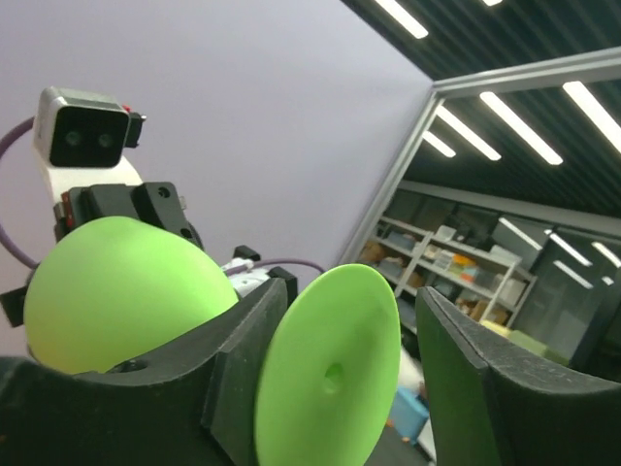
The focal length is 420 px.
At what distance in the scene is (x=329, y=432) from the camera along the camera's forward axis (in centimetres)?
12.1

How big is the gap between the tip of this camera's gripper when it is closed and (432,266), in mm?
5232

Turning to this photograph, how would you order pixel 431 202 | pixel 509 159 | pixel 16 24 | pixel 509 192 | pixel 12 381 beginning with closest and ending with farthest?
pixel 12 381 < pixel 16 24 < pixel 509 159 < pixel 509 192 < pixel 431 202

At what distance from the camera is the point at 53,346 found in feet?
0.622

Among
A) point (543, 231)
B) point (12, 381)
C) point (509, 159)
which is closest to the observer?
point (12, 381)

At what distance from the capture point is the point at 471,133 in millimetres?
4031

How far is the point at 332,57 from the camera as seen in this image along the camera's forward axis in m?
0.830

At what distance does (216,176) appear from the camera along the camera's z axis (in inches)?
31.74

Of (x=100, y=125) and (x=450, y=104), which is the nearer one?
(x=100, y=125)

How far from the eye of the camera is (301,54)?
0.811 metres

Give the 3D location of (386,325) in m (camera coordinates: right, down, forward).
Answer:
(0.025, 0.031, 0.137)

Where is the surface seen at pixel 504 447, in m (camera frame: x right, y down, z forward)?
(0.030, 0.033, 0.061)

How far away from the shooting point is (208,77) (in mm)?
767

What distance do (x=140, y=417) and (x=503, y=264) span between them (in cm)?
462.6

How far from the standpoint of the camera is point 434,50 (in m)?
3.100

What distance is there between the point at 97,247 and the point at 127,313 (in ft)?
0.127

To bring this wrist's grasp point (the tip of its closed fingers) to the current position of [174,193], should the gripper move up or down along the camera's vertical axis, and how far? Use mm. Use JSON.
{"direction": "up", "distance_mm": 46}

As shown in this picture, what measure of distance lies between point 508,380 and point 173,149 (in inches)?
30.73

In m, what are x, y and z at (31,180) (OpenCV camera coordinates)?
(-0.451, -0.086, 0.723)

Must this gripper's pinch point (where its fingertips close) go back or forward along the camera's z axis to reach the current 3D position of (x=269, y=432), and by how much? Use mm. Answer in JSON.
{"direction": "back", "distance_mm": 41}

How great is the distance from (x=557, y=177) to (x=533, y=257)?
100.4cm

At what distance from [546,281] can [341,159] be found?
4.241 meters

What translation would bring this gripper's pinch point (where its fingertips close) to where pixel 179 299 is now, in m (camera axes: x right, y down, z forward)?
(-0.071, 0.009, 0.040)

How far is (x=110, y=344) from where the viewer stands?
18.0cm

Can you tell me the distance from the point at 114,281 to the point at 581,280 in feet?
15.671

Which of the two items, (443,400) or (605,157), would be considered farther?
(605,157)

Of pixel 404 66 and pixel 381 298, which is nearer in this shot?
pixel 381 298
